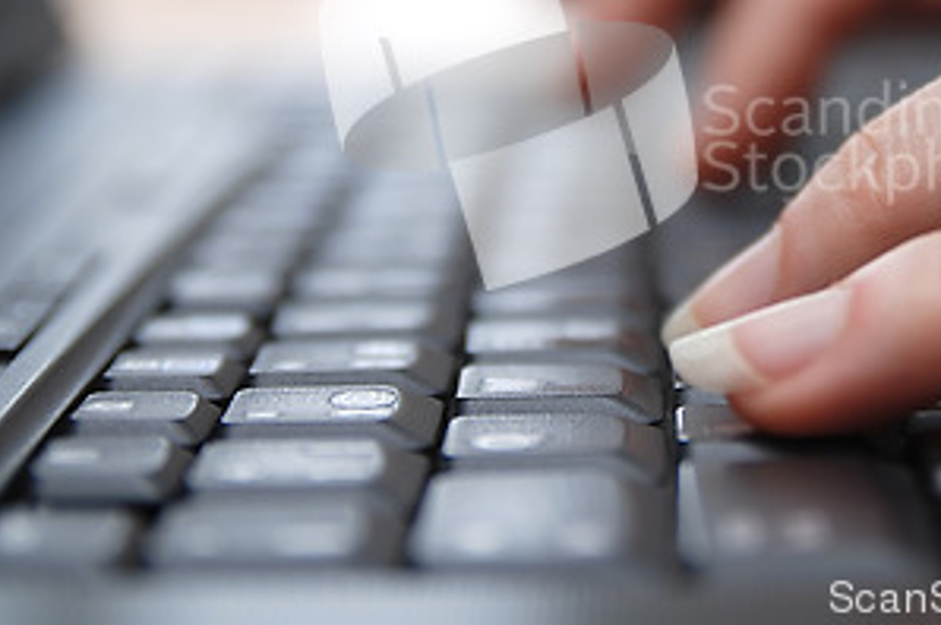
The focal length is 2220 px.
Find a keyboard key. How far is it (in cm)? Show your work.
Pixel: (538, 519)
Opposite edges: (415, 522), (664, 519)
Size in pixels = sqrt((664 - 415)^2 + (522 - 519)^2) = 249 px
True size ≈ 1.7 cm
Distance = focal length * true size / size in pixels = 2220 * 1.7 / 249 = 15.2 cm
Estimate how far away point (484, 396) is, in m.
0.173
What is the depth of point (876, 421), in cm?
16.6
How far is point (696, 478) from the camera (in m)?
0.159
